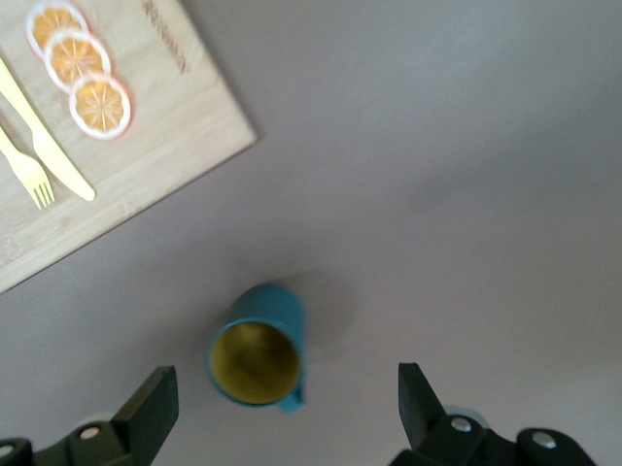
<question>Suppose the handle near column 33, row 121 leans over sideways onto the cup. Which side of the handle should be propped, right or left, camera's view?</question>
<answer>Right.</answer>
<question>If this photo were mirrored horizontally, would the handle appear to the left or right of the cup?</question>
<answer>Right.</answer>
